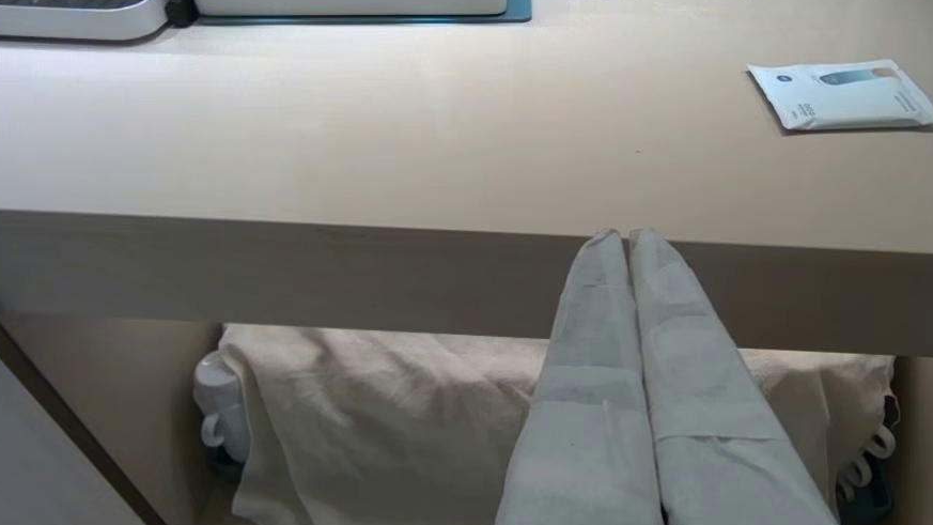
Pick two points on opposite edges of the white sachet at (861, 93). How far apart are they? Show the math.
Actual span ≈ 12.1 cm
Endpoints: (766, 96), (922, 92)
Span in the image = √((922 − 766)² + (96 − 92)²) = 156 px
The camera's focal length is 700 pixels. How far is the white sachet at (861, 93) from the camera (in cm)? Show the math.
Depth = focal length × actual span / span in the image = 700 × 12.1 / 156 = 54.3 cm
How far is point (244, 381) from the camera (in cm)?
73.7
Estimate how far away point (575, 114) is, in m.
0.517
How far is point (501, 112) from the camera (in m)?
0.518
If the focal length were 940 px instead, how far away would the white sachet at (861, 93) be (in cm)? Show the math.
Depth = focal length × actual span / span in the image = 940 × 12.1 / 156 = 72.9 cm
